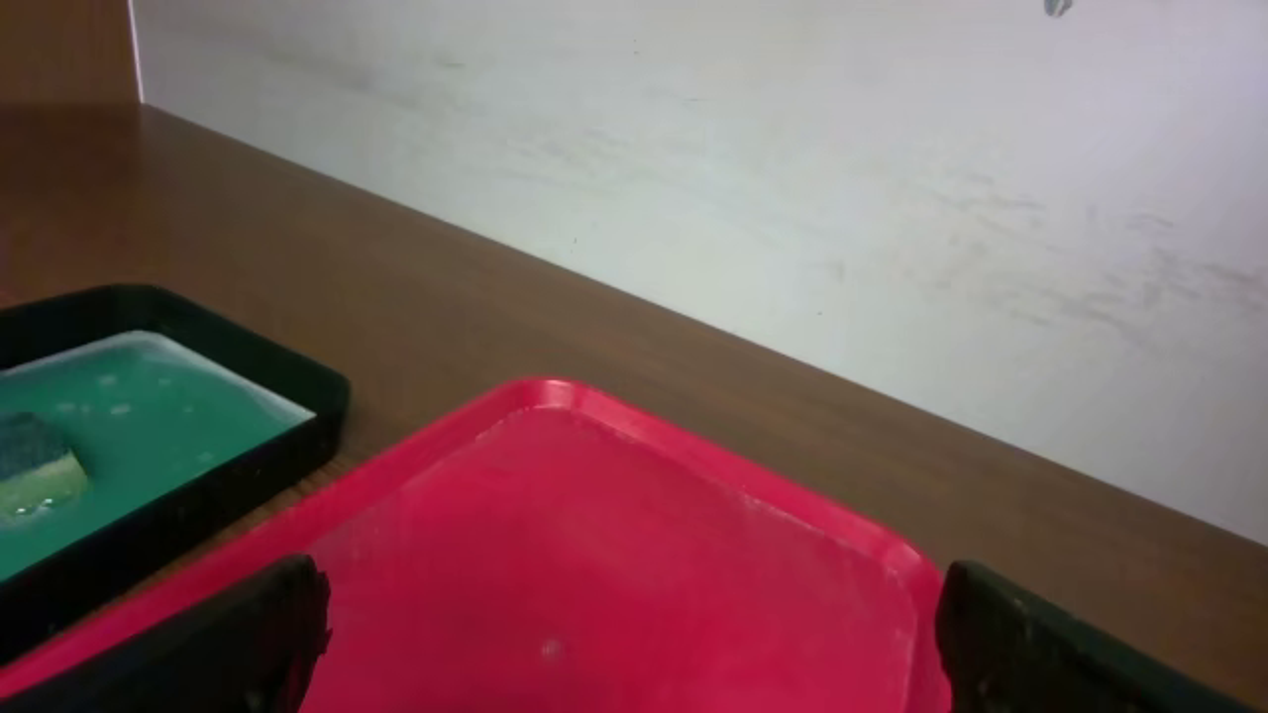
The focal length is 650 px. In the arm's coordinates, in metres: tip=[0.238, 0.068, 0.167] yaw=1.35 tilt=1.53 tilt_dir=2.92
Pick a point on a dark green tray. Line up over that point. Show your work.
Dark green tray: at (220, 327)
Going straight down, the gripper lands: below the image
Offset right in the image: about -0.230 m
Offset up in the image: about 0.290 m
Image right, in the arm's axes = (cos(yaw), sin(yaw)) = (cos(1.35), sin(1.35)) = (0.219, 0.976)
Image up, in the arm's axes = (-sin(yaw), cos(yaw)) = (-0.976, 0.219)
Move = offset right * image right + offset up * image up = -0.230 * (0.219, 0.976) + 0.290 * (-0.976, 0.219) = (-0.333, -0.161) m
New position = tip + move = (0.238, 0.068) + (-0.333, -0.161) = (-0.095, -0.093) m
Distance to move = sqrt((-0.333)^2 + (-0.161)^2) = 0.370 m
Lined up before moving (within 0.02 m)? 0.370 >= 0.02, so no
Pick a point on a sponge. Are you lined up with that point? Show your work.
Sponge: at (30, 460)
Going straight down, the gripper lands: below the image
Offset right in the image: about -0.248 m
Offset up in the image: about 0.167 m
Image right, in the arm's axes = (cos(yaw), sin(yaw)) = (cos(1.35), sin(1.35)) = (0.219, 0.976)
Image up, in the arm's axes = (-sin(yaw), cos(yaw)) = (-0.976, 0.219)
Move = offset right * image right + offset up * image up = -0.248 * (0.219, 0.976) + 0.167 * (-0.976, 0.219) = (-0.217, -0.205) m
New position = tip + move = (0.238, 0.068) + (-0.217, -0.205) = (0.021, -0.137) m
Distance to move = sqrt((-0.217)^2 + (-0.205)^2) = 0.299 m
Lined up (within 0.02 m)? 0.299 >= 0.02, so no
